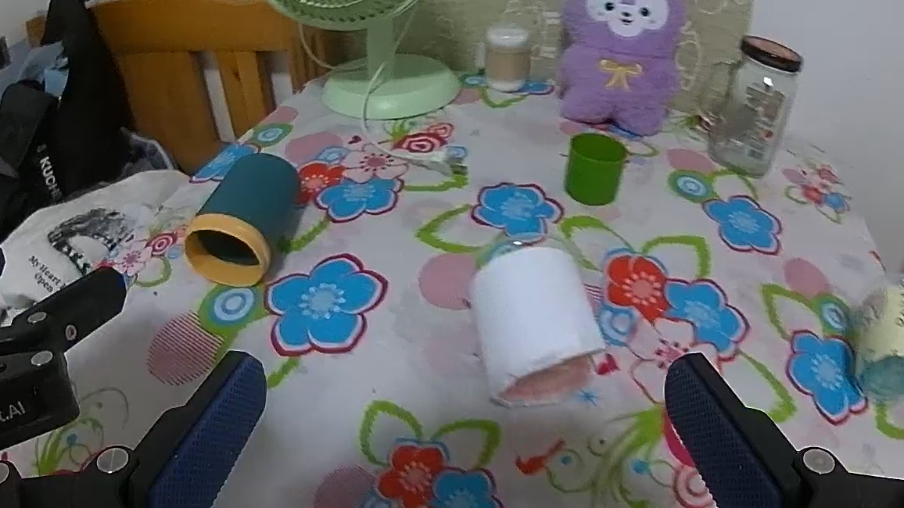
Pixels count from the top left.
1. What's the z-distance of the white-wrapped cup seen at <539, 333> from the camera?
~0.230 m
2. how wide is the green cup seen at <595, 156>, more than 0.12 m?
No
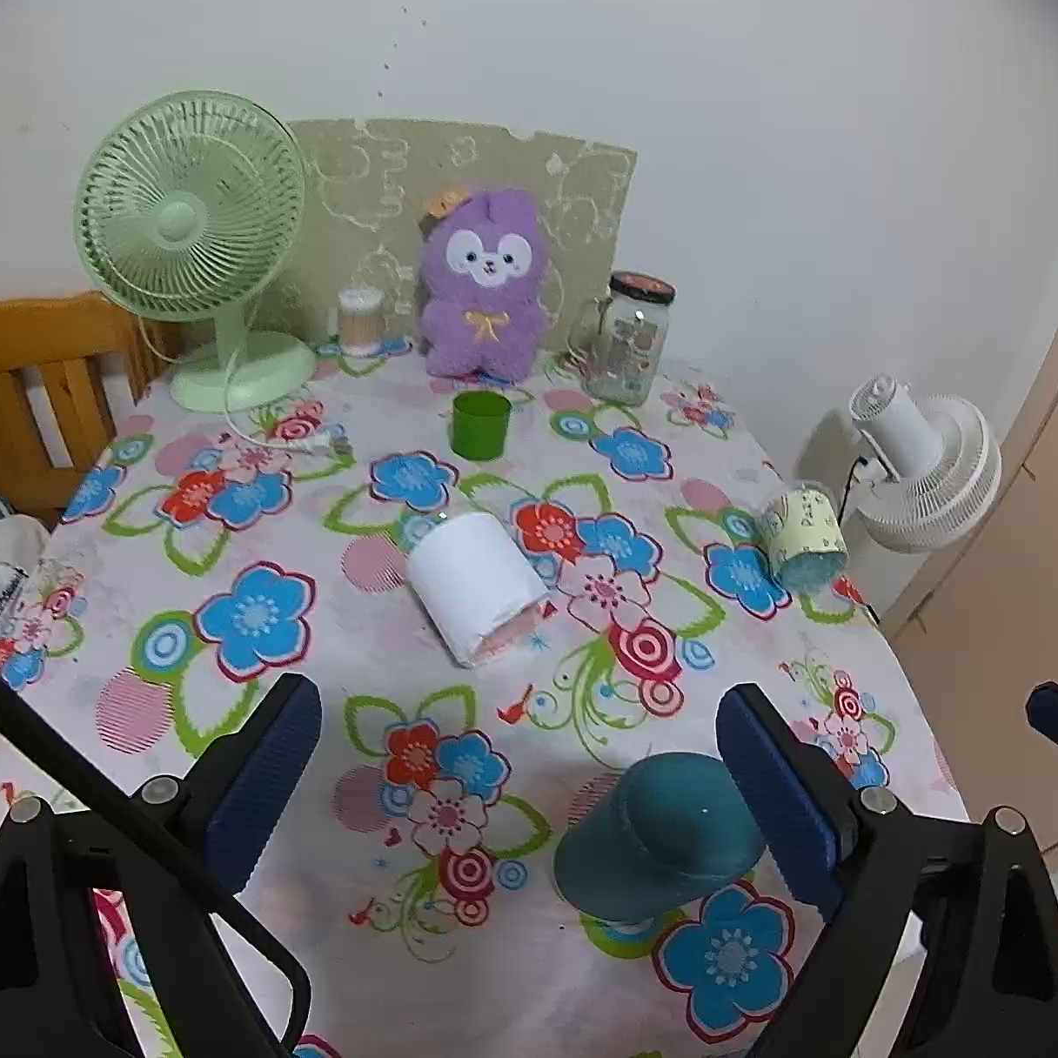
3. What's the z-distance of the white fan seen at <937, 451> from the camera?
~0.624 m
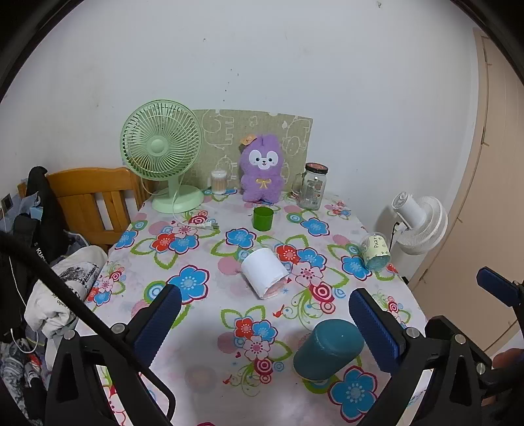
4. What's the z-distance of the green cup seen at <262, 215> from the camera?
~0.533 m
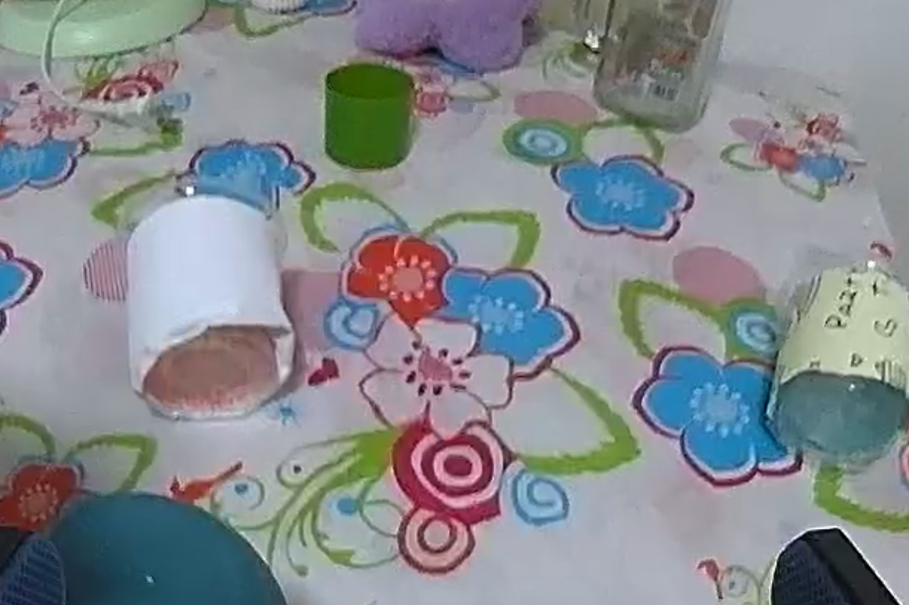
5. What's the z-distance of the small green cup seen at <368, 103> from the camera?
~0.500 m
